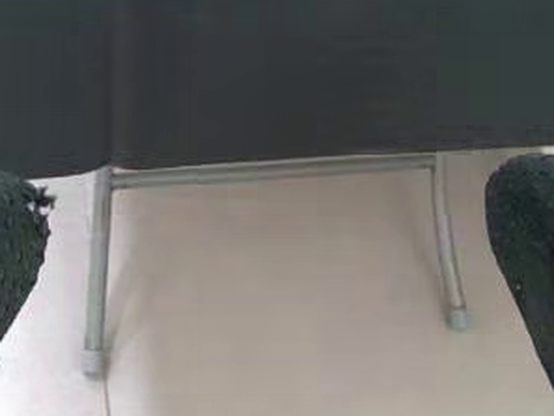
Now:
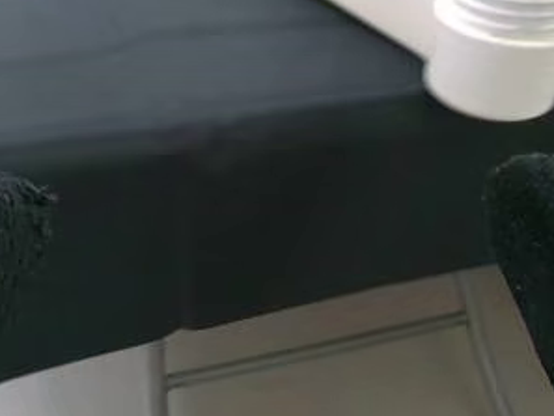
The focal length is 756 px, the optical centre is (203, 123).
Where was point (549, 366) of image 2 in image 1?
on the gripper
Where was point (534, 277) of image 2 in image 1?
on the gripper
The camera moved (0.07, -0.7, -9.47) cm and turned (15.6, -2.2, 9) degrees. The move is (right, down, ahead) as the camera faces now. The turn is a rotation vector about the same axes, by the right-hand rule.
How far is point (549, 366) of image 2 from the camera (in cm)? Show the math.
In image 1: it moves with the camera, so can't triangulate
Estimated depth ≈ 8.9 cm
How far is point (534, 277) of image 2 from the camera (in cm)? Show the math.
In image 1: it moves with the camera, so can't triangulate
Estimated depth ≈ 9.0 cm
